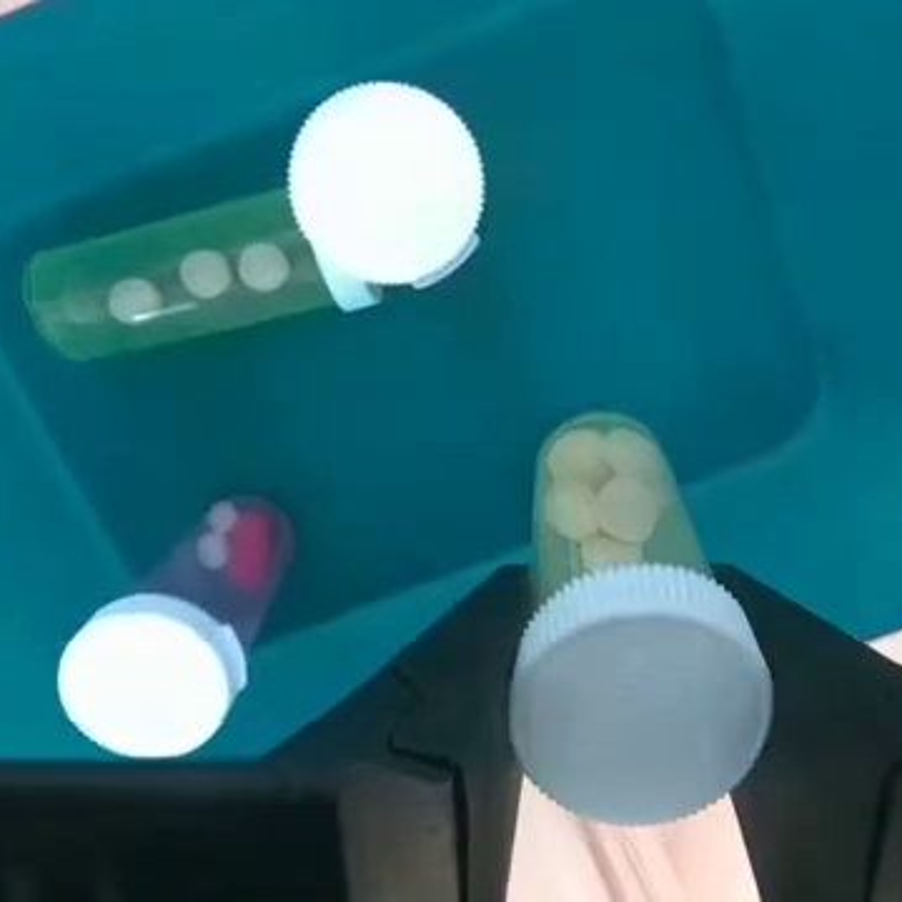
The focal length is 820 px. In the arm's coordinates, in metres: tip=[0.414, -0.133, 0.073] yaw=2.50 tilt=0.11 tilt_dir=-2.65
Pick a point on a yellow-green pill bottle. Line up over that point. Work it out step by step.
Yellow-green pill bottle: pixel (607, 542)
Spot straight below the gripper: (622, 594)
Offset right in the picture ≈ -0.004 m
Offset up in the picture ≈ 0.012 m
Picture right, in the arm's axes = (cos(yaw), sin(yaw)) = (cos(2.50), sin(2.50)) = (-0.801, 0.598)
Picture up, in the arm's axes = (-sin(yaw), cos(yaw)) = (-0.598, -0.801)
Move = offset right × picture right + offset up × picture up = -0.004 × (-0.801, 0.598) + 0.012 × (-0.598, -0.801) = (-0.004, -0.012) m
Goal = tip + move = (0.414, -0.133) + (-0.004, -0.012) = (0.410, -0.145) m
Distance to move = √((-0.004)² + (-0.012)²) = 0.013 m
Already lined up (within 0.02 m)? 0.013 < 0.02, so yes
